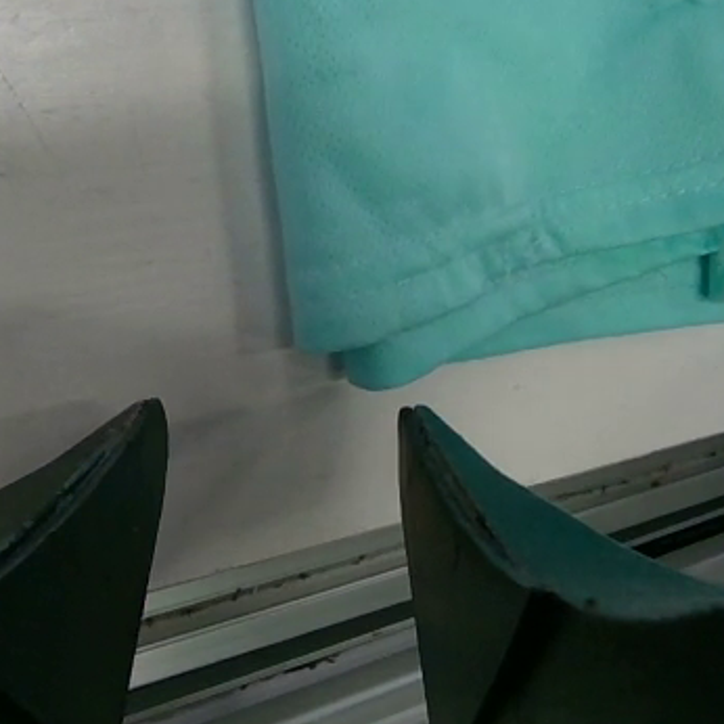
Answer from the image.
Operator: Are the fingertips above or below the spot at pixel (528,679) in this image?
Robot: Above
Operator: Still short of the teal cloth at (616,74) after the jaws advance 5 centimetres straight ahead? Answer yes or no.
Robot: Yes
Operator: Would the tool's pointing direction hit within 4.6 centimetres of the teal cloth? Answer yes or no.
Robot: No
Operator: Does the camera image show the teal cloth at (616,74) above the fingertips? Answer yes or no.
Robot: Yes
